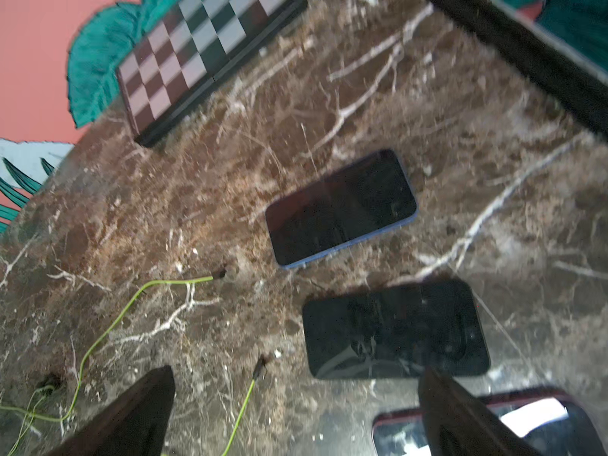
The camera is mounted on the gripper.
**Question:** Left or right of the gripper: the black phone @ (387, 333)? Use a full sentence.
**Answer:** The black phone @ (387, 333) lies to the gripper's right.

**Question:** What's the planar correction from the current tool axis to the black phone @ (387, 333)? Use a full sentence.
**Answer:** Aligning the claw with the black phone @ (387, 333) in gripper coordinates takes 80 millimeters right and 85 millimeters down.

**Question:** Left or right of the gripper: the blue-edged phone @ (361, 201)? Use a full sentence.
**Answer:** The blue-edged phone @ (361, 201) lies to the gripper's right.

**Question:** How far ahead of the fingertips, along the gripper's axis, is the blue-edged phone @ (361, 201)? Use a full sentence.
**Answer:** The along-axis distance from the fingertips to the blue-edged phone @ (361, 201) works out to 173 millimeters.

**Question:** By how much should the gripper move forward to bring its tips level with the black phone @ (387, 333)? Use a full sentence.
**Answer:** Along the tool axis, the black phone @ (387, 333) sits beyond the tool tip by 103 millimeters.

